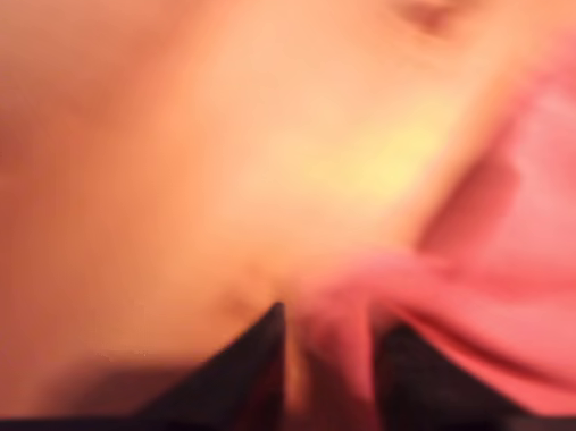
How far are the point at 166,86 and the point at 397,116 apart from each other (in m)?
0.106

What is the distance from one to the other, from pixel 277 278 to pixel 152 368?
0.204 feet

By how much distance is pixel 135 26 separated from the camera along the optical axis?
0.817ft

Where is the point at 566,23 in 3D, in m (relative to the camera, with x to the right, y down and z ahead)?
(0.117, -0.081, 0.210)

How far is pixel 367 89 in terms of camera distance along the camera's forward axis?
0.724 ft

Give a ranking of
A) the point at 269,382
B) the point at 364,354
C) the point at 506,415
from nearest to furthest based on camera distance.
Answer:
the point at 506,415
the point at 269,382
the point at 364,354

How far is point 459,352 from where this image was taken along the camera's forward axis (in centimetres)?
19.4

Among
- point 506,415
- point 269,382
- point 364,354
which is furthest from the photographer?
point 364,354

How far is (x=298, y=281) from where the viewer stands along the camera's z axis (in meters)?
0.210

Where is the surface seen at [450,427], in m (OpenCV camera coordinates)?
(0.023, 0.031, 0.073)

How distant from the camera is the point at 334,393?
199 millimetres

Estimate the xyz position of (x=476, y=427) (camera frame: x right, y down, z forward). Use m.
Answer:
(0.024, 0.027, 0.064)

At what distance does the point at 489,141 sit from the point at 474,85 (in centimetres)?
2.5

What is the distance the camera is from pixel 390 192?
0.689 ft

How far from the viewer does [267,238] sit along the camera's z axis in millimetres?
215

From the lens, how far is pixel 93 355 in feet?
0.718

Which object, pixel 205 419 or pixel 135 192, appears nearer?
pixel 205 419

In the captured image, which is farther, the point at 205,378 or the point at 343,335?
the point at 343,335

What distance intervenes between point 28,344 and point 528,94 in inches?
9.20

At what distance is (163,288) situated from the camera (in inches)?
8.64

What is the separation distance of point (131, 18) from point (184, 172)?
8.4cm

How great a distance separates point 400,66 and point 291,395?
0.474 feet

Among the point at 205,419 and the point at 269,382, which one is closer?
the point at 205,419
